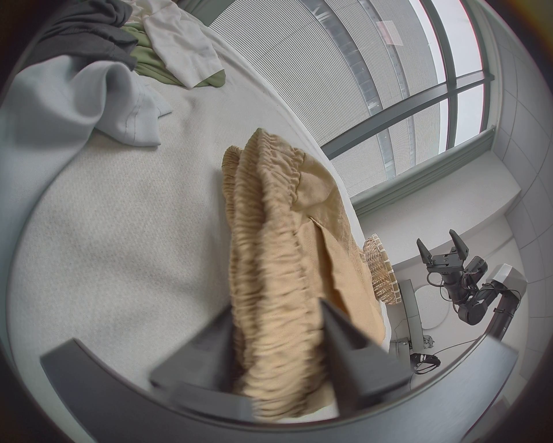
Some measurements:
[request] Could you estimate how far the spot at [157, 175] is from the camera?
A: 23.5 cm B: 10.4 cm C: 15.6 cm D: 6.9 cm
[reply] D
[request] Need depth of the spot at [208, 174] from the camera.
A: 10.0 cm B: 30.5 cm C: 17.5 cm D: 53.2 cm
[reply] A
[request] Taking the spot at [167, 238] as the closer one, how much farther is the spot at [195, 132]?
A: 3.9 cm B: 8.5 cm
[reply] A
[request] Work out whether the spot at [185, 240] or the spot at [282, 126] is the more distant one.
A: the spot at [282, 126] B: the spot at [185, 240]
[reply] A
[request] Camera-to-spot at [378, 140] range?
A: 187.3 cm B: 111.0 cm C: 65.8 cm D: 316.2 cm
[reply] B
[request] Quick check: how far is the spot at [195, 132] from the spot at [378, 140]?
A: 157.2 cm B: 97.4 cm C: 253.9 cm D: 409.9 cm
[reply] A
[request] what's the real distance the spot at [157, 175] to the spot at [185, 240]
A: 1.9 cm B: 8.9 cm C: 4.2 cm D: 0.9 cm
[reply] C
